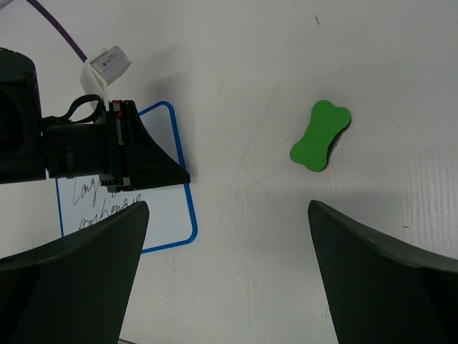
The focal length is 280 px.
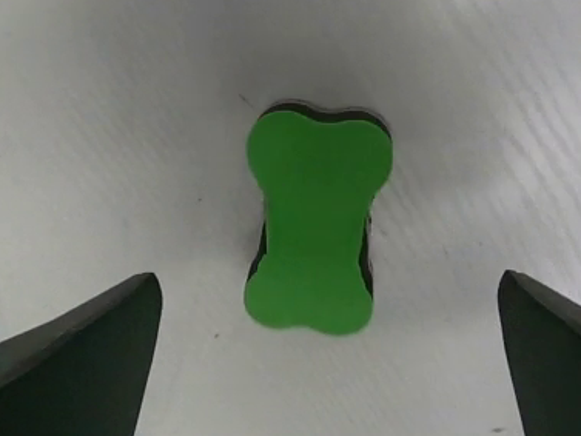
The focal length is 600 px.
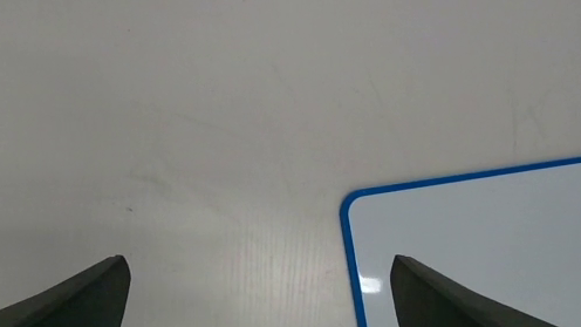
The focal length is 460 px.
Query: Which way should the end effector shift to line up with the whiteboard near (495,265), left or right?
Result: Right
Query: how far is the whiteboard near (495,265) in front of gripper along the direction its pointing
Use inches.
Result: 5.5 inches
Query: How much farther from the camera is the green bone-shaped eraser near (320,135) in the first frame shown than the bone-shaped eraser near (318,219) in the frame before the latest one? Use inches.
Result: 4.4 inches
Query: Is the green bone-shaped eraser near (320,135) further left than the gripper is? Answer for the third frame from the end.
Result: Nope
